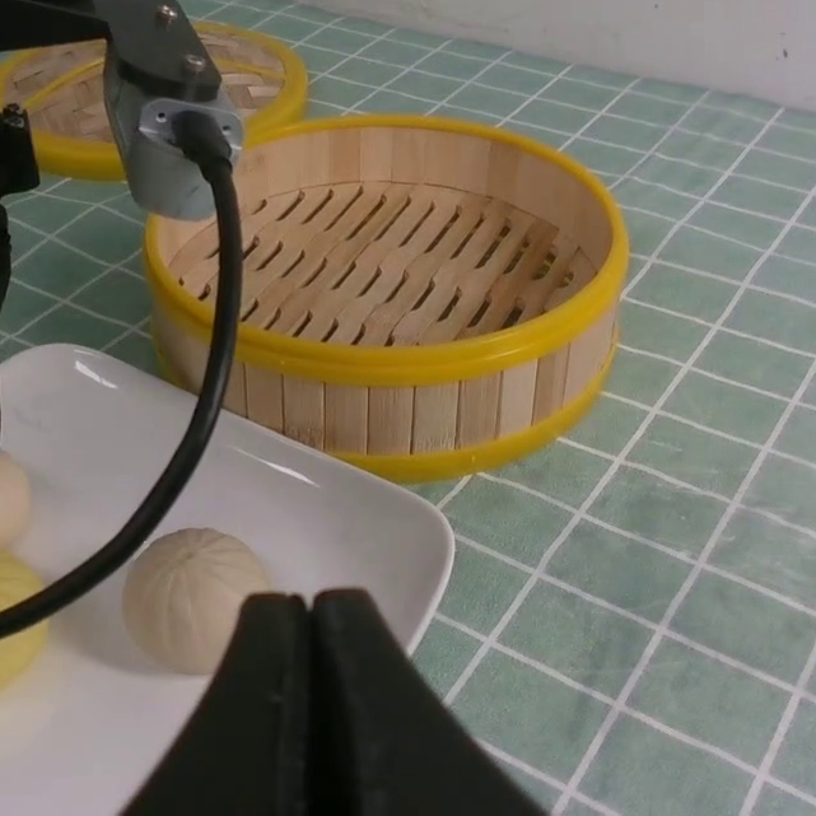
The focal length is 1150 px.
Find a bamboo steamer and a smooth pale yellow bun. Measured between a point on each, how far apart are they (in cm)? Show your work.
Bamboo steamer: at (430, 232), depth ≈ 61.6 cm
Smooth pale yellow bun: at (199, 572), depth ≈ 39.5 cm
Difference across the image ≈ 18.3 cm
Depth difference = 61.6 − 39.5 = 22.1 cm
Distance = √(difference across the image² + depth difference²) = √(18.3² + 22.1²) = 28.7 cm
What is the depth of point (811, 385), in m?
0.544
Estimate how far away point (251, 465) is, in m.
0.489
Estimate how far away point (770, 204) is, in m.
0.679
